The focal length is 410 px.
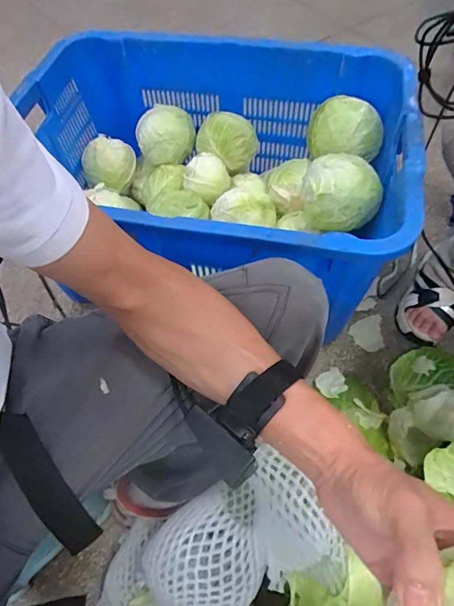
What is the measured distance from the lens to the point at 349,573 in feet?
1.508

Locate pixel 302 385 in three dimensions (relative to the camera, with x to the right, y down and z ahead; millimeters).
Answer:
(59, 66, 323)

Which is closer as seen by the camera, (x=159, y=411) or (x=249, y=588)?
(x=159, y=411)

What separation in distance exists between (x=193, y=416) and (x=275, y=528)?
0.212 metres

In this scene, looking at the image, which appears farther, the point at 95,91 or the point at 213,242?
the point at 95,91

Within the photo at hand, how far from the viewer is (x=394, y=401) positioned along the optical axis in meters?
0.750

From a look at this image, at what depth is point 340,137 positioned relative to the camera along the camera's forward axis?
74.2 cm

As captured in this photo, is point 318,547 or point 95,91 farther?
point 95,91

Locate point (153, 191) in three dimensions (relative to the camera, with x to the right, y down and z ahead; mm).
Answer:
(-157, -236, 868)

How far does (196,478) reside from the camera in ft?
1.666

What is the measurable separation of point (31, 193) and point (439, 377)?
76.6 cm

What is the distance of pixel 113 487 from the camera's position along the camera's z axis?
1.988 feet

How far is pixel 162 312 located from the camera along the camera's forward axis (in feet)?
1.113

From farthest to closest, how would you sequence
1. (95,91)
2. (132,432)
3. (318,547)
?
1. (95,91)
2. (318,547)
3. (132,432)

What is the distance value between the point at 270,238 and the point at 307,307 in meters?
0.159

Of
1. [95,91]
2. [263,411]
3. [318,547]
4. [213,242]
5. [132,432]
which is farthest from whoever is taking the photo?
[95,91]

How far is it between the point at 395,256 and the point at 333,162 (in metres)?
0.238

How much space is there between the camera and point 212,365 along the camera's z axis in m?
0.333

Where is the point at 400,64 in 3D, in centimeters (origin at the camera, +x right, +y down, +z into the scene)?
(29.6, -40.5, 69.6)

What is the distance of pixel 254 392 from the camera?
0.319 meters

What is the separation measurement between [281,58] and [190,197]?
32.9cm

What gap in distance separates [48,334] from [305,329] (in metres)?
0.296

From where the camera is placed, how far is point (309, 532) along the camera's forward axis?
44.3 cm
